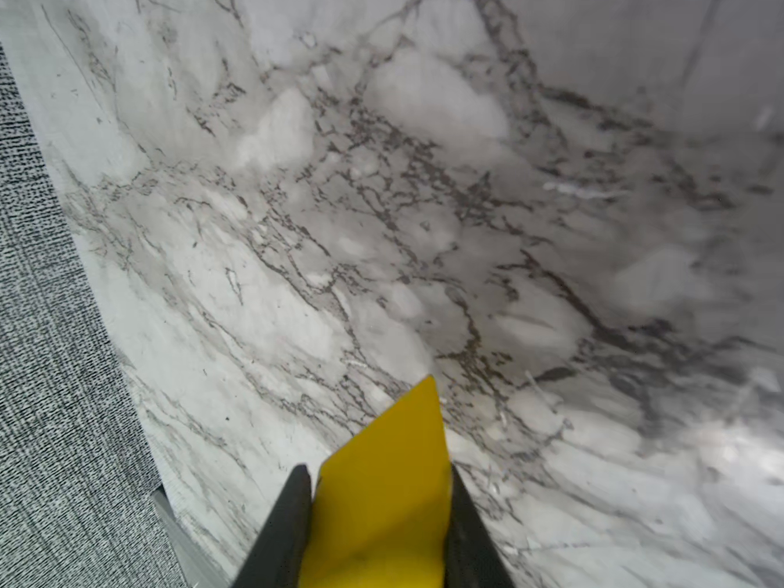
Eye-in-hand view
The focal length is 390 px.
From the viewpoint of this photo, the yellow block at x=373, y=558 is 0.07 metres away.
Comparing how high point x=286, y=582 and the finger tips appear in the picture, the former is lower.
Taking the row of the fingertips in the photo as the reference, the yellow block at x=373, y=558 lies below it.
